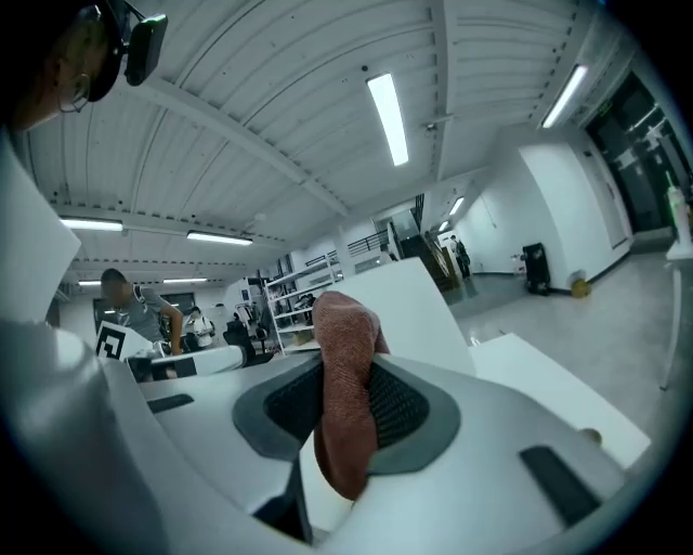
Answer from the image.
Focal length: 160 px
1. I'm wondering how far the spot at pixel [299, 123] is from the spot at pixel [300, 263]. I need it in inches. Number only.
169.1
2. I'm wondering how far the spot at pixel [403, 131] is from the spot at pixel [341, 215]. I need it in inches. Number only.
93.9
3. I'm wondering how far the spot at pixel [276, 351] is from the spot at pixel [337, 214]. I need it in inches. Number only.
152.3
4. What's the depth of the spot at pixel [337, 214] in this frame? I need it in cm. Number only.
361.0
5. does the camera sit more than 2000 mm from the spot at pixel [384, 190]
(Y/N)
Y
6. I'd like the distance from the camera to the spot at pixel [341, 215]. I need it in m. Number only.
3.572
